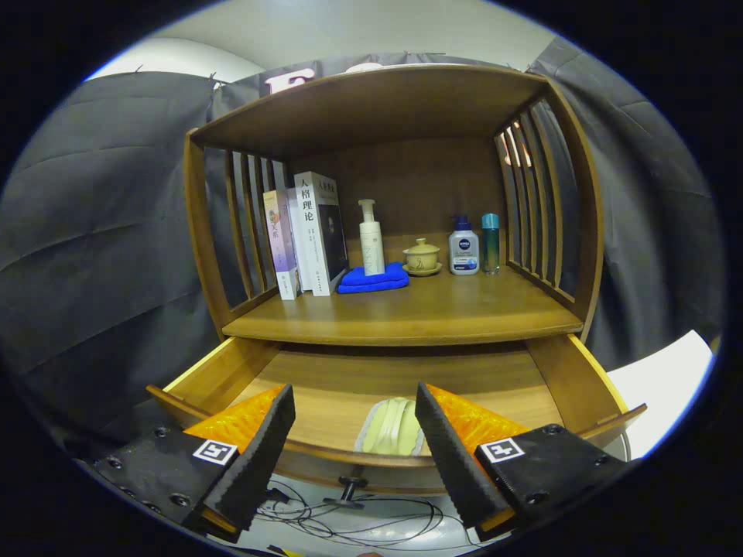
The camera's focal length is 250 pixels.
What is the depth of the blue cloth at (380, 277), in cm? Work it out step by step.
Real size: about 12.5 cm
Opposite edges: (340, 282), (406, 274)
Apparent size = sqrt((406 - 340)^2 + (282 - 274)^2) = 66 px
Depth = focal length * real size / apparent size = 250 * 12.5 / 66 = 47.3 cm
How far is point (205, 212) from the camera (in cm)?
33.1
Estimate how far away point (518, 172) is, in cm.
37.0
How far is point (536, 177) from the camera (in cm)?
29.8
